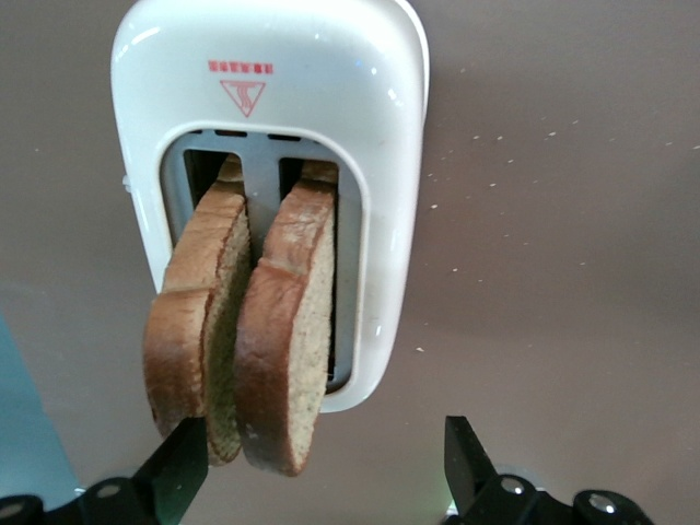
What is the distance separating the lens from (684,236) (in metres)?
0.332

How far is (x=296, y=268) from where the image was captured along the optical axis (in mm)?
153

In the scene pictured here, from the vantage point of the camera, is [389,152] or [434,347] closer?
[389,152]

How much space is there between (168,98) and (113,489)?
13.3 centimetres

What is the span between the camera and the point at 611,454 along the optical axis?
1.573 ft

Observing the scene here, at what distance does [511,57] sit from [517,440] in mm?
408

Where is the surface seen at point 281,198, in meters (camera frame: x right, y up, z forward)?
(-0.032, 0.030, 0.186)

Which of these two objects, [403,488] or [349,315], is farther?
[403,488]

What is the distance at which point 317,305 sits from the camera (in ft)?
0.574

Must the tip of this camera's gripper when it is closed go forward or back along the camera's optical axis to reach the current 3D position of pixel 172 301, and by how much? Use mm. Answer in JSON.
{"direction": "back", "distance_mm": 18}

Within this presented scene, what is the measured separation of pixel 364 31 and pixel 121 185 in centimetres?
31.2

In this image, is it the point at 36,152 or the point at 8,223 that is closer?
the point at 36,152

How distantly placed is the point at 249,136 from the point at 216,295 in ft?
0.214

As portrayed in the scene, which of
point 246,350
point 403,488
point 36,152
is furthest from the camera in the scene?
point 403,488

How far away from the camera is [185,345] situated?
141 mm

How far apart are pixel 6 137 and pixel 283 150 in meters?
0.341

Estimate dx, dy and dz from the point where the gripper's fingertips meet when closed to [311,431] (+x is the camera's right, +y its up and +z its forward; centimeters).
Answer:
(-0.9, -1.3, 3.0)

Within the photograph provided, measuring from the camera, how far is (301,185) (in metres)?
0.180

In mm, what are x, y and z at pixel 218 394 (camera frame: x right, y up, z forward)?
(-54, -50, 167)

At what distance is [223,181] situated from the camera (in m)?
0.198

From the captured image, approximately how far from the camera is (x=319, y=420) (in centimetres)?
51.9

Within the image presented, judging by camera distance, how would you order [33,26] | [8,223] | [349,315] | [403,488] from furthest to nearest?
[403,488] > [8,223] > [33,26] > [349,315]

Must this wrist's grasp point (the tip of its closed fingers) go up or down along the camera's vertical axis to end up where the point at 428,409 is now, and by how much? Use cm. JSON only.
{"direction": "down", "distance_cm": 10.0}

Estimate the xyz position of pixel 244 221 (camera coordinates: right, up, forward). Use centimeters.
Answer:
(-4.9, 2.1, 19.1)

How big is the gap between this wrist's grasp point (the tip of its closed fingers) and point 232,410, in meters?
0.049

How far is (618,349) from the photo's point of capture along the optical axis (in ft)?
1.311

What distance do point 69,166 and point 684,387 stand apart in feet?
2.018
